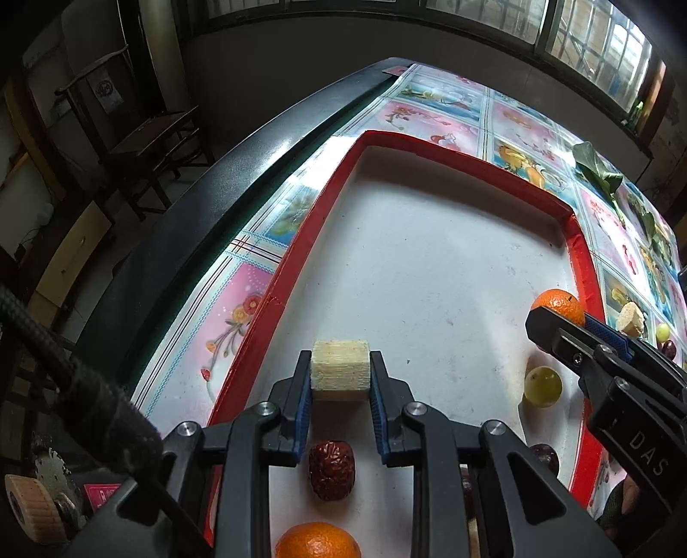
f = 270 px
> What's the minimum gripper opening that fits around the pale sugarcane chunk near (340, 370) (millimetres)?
23mm
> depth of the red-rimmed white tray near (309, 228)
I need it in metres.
0.139m
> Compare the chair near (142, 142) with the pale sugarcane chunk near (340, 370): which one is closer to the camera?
the pale sugarcane chunk
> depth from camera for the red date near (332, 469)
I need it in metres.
0.088m
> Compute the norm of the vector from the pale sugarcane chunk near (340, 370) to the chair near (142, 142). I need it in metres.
1.230m
